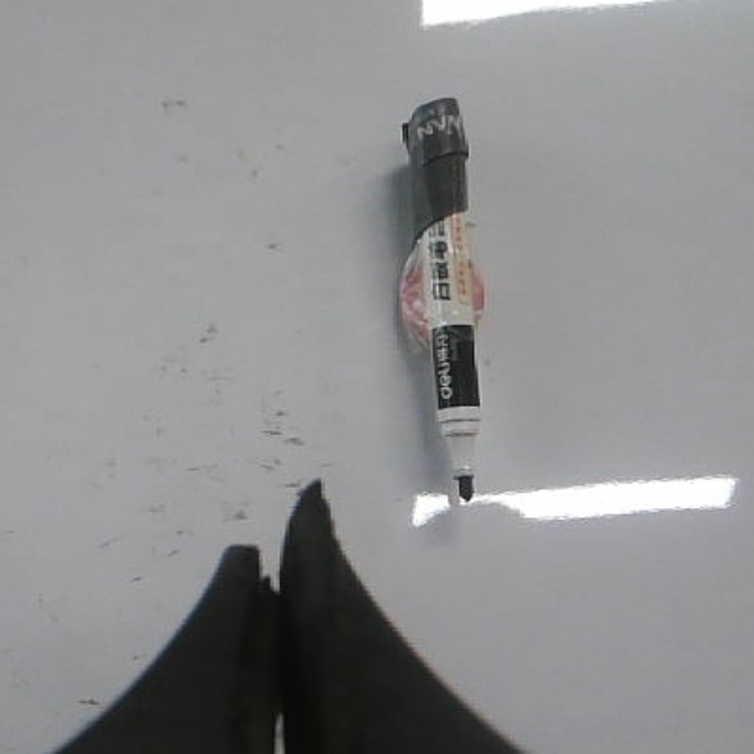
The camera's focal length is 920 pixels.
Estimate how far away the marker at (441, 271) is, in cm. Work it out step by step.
Actual size: about 12.2 cm
Edges: (433, 101), (450, 460)
Apparent size = sqrt((450 - 433)^2 + (460 - 101)^2) = 359 px
Distance = focal length * actual size / apparent size = 920 * 12.2 / 359 = 31.3 cm
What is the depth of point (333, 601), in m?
0.100
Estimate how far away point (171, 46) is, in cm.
35.9
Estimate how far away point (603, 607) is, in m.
0.309
